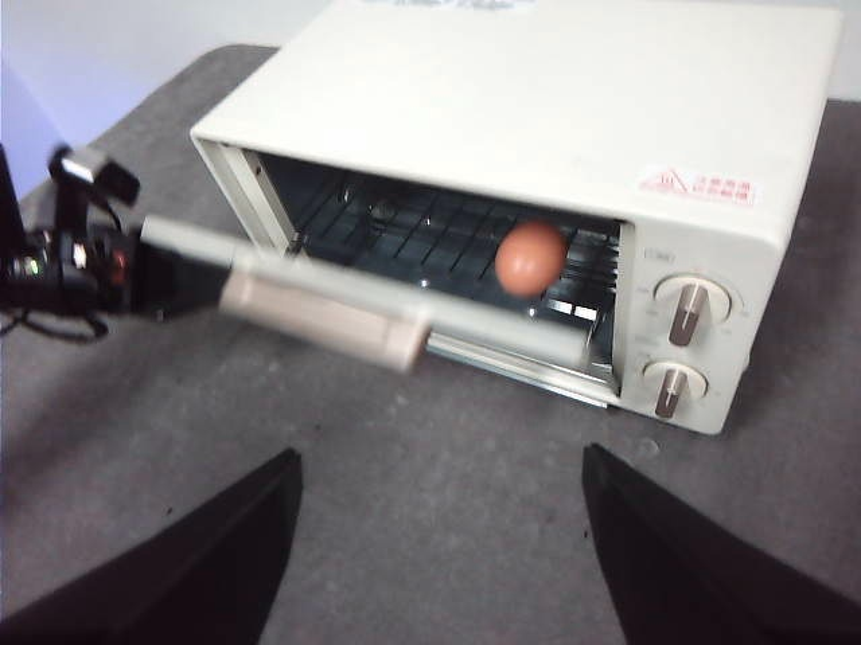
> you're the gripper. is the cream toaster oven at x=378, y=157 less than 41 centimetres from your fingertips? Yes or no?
yes
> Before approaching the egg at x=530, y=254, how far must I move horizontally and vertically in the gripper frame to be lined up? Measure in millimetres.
right by 56, then down by 27
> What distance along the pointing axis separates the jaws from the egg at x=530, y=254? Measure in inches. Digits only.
10.5
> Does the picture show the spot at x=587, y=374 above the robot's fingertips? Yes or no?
yes
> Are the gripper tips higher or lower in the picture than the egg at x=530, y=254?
lower
